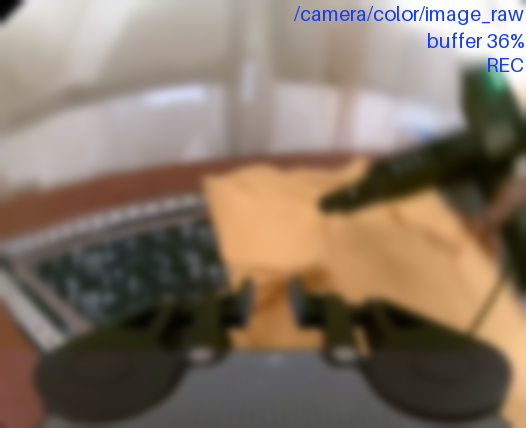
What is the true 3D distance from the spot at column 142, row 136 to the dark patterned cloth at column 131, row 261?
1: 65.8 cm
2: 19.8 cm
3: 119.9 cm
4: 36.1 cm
2
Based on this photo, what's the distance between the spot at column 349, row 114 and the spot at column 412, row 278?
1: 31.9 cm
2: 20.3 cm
1
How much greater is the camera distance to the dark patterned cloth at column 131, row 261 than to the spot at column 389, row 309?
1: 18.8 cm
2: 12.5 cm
2
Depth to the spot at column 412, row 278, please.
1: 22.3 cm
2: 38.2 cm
1
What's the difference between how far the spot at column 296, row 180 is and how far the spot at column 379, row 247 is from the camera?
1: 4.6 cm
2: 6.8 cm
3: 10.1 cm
2
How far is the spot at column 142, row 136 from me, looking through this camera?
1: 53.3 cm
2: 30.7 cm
2
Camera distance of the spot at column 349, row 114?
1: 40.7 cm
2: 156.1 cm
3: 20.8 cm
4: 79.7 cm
1
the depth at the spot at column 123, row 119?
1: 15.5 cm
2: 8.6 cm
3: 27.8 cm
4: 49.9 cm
3
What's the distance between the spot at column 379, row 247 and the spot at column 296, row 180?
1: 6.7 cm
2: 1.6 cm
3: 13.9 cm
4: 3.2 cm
3
